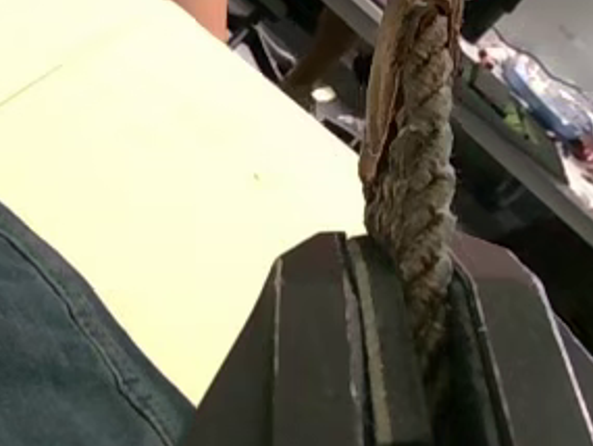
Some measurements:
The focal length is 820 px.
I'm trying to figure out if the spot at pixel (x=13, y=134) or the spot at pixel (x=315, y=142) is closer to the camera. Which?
Should be the spot at pixel (x=13, y=134).

